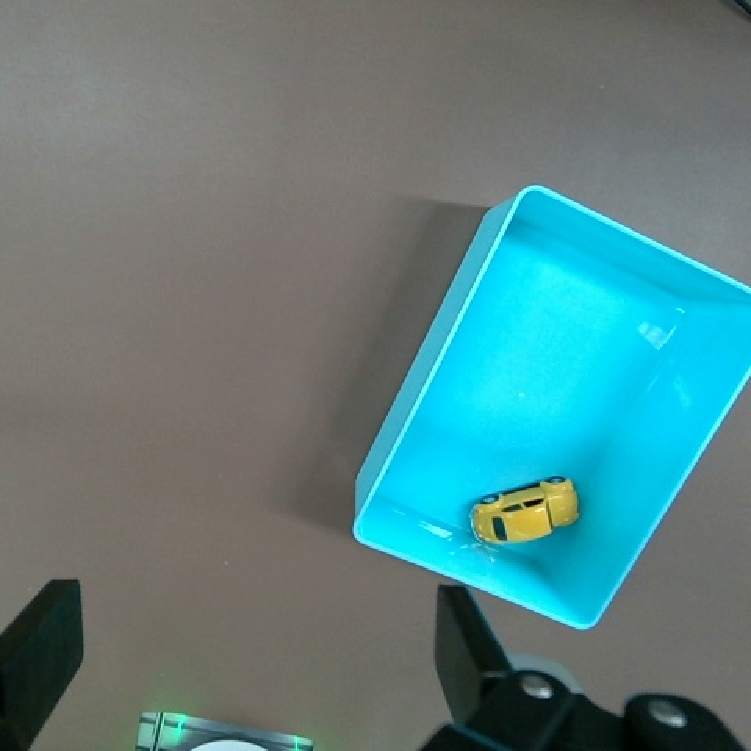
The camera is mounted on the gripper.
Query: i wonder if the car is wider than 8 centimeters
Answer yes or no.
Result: No
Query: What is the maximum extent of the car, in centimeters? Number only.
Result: 10.7
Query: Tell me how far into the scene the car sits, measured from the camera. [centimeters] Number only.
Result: 59.1
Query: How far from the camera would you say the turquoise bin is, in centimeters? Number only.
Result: 58.7
